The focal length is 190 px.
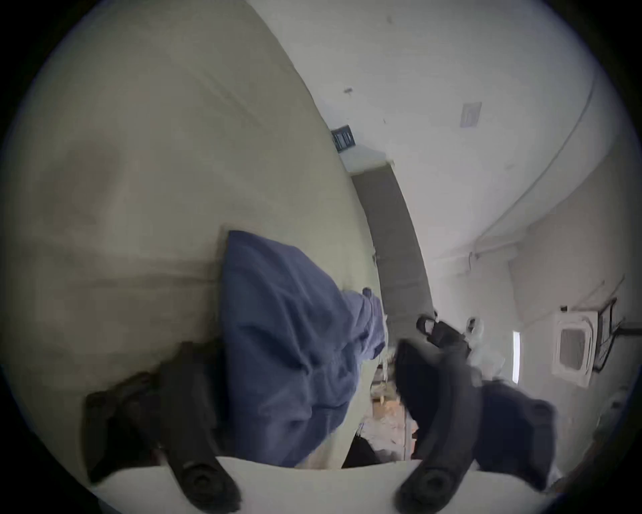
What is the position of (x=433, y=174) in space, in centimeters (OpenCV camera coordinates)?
(98.9, -74.1, 138.9)

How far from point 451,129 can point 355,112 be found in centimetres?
70.0

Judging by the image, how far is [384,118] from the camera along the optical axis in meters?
0.859

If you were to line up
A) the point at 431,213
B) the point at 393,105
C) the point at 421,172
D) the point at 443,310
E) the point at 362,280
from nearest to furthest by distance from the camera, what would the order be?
the point at 362,280 → the point at 393,105 → the point at 421,172 → the point at 431,213 → the point at 443,310

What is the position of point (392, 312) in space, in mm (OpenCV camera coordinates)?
(371, 282, 918)

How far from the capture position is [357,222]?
73.7 centimetres

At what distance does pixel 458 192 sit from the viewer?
1.677 meters

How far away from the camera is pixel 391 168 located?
45.26 inches

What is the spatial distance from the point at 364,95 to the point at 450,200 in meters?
1.751

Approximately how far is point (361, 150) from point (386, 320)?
1.060 meters

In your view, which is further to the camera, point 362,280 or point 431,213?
point 431,213

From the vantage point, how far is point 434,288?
472.8 cm

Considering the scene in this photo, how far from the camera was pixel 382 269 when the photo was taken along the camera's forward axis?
0.991m

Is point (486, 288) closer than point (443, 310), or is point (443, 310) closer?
point (486, 288)

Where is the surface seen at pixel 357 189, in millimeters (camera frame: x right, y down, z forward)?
(237, -445, 1165)

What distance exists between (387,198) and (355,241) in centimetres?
66.8

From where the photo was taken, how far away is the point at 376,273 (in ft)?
3.071

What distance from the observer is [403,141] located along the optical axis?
3.404 ft

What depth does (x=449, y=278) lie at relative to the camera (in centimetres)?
456.5

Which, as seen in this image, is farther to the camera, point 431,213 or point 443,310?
point 443,310

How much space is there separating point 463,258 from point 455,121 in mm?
4898

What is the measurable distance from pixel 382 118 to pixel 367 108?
122 mm

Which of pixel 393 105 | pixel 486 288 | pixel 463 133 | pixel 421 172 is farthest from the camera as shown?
pixel 486 288
